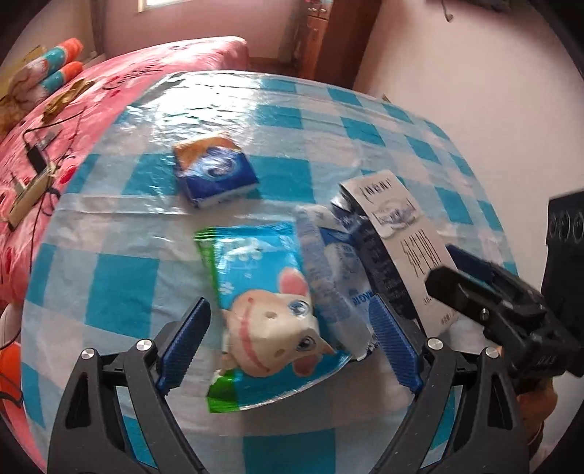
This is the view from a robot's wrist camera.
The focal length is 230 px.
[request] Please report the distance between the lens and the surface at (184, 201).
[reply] In this image, the depth of the surface at (184, 201) is roughly 161 mm.
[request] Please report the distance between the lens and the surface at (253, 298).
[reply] In this image, the depth of the surface at (253, 298) is roughly 103 mm.
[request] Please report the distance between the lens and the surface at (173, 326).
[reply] In this image, the depth of the surface at (173, 326) is roughly 82 mm.
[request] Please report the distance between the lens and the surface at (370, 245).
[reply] In this image, the depth of the surface at (370, 245) is roughly 142 mm.
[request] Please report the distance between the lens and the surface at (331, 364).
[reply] In this image, the depth of the surface at (331, 364) is roughly 101 mm.
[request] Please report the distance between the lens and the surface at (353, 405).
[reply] In this image, the depth of the surface at (353, 405) is roughly 108 mm.
